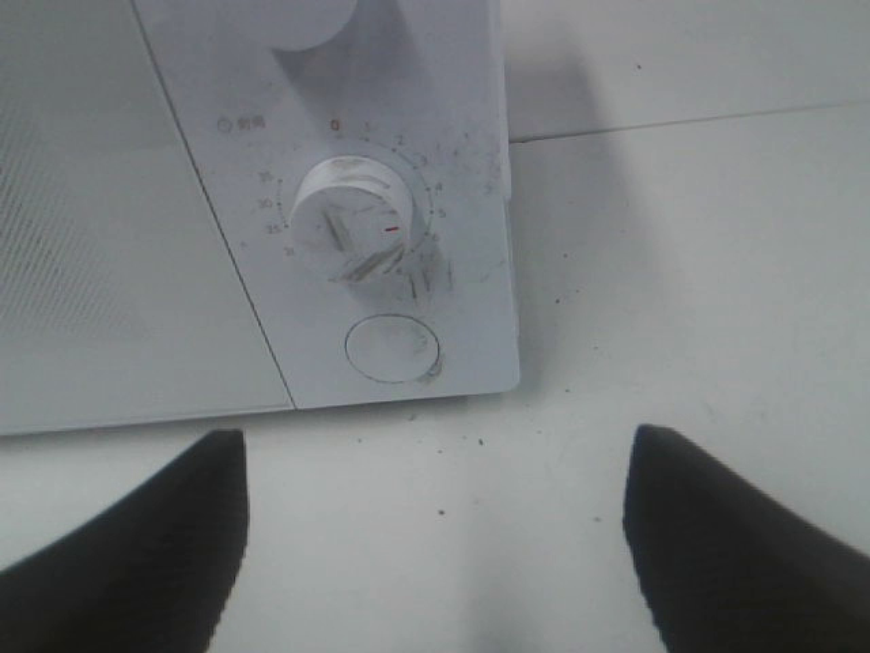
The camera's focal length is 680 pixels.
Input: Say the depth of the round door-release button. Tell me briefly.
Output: Depth: 256 mm.
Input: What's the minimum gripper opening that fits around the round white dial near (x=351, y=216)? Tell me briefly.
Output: 35 mm wide.
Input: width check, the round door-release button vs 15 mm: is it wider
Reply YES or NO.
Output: YES
